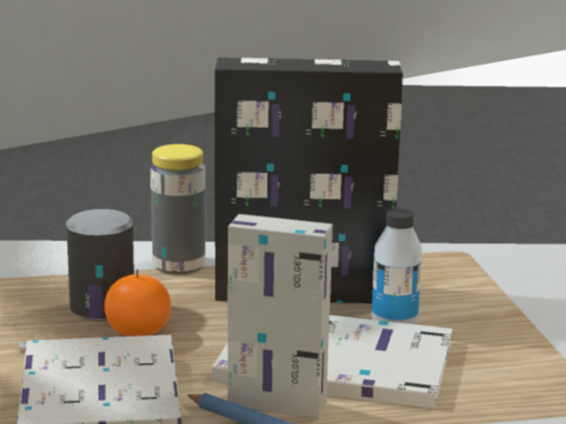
- Is the box seen at (x=279, y=314) or is the jar seen at (x=178, y=208) the farther one from the camera?
= jar
- How far back from the can seen at (x=97, y=259) is the surface at (x=411, y=124) along the optical axis? (Unit: m) Leave out the unit.
= 3.9
- At what distance from the camera does the surface at (x=406, y=262) appear? (Unit: m) Leave out the unit.
= 1.4
- Depth estimate for the surface at (x=309, y=293), please. (Unit: m) Leave out the unit.
= 1.2
- How far off is the box seen at (x=279, y=314) from the jar seen at (x=178, y=208)? (Unit: m) Leave out the unit.
= 0.4
- Distance of the surface at (x=377, y=107) from the lens? (Unit: m) Leave out the unit.
= 1.4
